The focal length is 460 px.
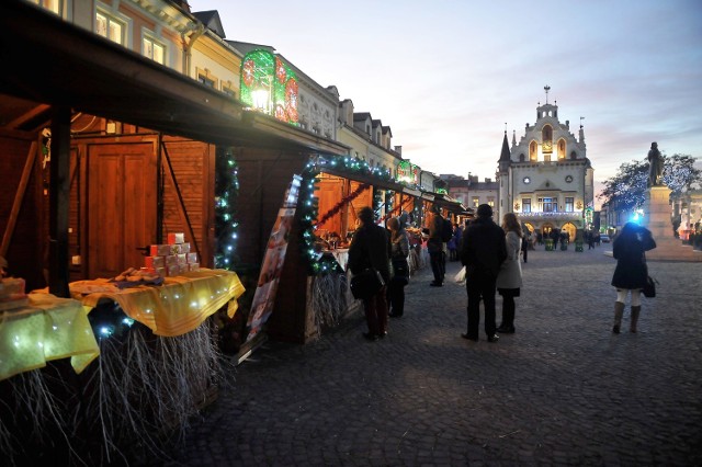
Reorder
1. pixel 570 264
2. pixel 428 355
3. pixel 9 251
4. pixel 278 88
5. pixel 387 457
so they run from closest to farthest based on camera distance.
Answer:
pixel 387 457 → pixel 9 251 → pixel 428 355 → pixel 278 88 → pixel 570 264

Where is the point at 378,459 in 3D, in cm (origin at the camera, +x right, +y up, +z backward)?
(22, -174, -352)

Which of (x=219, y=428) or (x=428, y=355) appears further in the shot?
(x=428, y=355)

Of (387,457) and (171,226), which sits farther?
(171,226)

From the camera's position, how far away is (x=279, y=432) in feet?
12.9

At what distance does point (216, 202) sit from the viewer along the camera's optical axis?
5.54 meters

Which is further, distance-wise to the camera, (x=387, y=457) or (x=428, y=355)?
(x=428, y=355)

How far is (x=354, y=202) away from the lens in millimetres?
13828

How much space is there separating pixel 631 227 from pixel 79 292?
781 cm

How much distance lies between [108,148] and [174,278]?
103 inches

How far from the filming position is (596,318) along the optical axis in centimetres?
868

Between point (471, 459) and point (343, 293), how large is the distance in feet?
16.4

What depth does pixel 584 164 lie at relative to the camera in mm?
62875

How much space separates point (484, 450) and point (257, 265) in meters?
4.05

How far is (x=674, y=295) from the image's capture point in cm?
1170

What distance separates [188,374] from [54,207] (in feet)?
6.00

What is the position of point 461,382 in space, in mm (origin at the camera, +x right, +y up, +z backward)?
(1254, -1690, -5191)

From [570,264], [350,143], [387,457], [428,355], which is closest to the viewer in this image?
[387,457]

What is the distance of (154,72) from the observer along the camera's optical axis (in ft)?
9.45

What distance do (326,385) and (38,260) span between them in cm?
376

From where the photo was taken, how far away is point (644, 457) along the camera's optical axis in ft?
11.7

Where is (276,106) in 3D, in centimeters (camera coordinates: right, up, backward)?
(-190, 325, -1171)

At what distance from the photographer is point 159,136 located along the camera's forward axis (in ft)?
18.2
